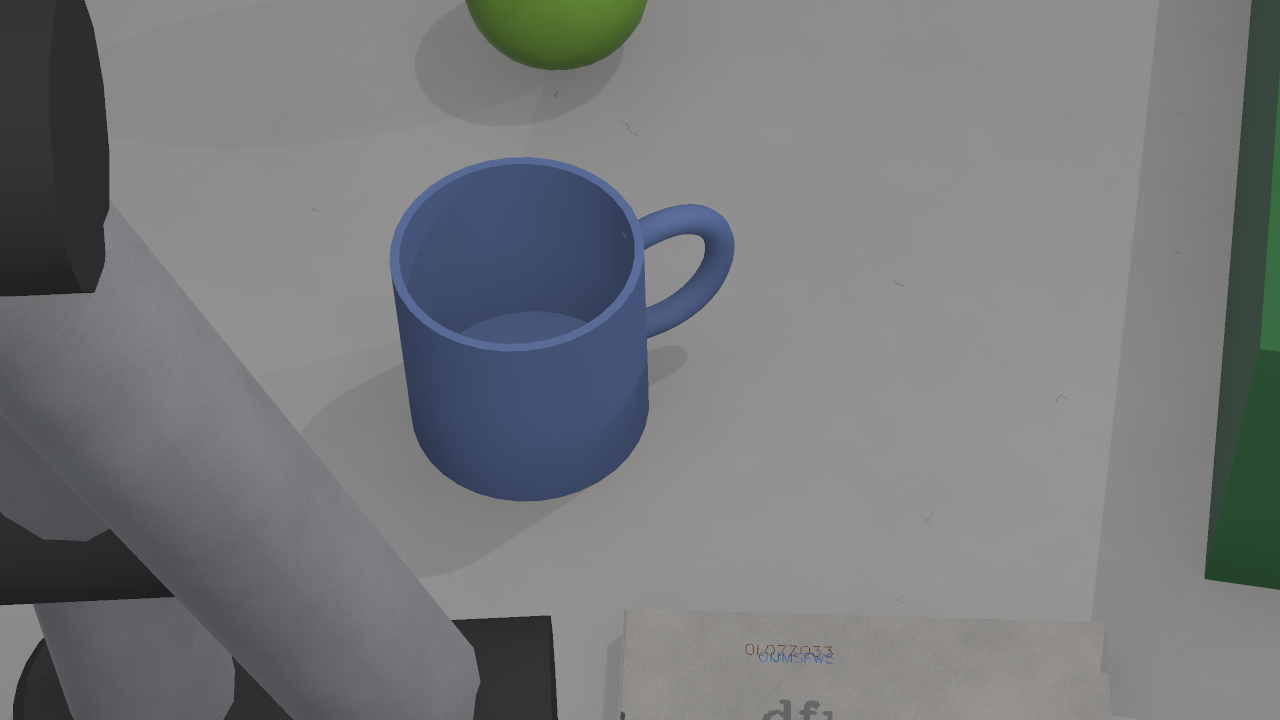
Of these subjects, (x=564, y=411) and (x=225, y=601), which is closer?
(x=225, y=601)

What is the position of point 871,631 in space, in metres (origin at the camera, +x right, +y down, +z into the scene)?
(0.073, 0.085, 0.891)

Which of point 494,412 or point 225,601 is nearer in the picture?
point 225,601

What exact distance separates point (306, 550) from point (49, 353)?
4.25 inches

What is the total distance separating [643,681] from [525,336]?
0.152 m

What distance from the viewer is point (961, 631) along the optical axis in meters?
0.890

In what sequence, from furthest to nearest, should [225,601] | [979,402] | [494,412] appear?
1. [979,402]
2. [494,412]
3. [225,601]

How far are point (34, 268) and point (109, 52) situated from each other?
517 millimetres

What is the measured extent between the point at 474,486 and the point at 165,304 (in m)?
0.315

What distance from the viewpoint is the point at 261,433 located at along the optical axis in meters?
0.674

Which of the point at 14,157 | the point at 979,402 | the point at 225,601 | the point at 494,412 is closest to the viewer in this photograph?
the point at 14,157

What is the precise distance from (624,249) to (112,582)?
0.788 feet

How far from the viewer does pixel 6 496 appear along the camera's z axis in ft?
2.359

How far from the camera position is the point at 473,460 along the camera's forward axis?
929 mm

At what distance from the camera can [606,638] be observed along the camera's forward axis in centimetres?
90.7

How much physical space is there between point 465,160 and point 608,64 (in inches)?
2.78

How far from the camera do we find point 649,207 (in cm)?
102.0

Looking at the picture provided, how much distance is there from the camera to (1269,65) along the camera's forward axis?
938 millimetres

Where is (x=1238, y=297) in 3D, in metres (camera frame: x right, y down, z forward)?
(0.198, -0.021, 0.935)

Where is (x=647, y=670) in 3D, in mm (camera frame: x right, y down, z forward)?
(2, 97, 884)

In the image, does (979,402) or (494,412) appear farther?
(979,402)

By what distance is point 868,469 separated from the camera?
0.946m

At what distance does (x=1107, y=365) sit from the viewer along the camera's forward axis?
97.1 centimetres
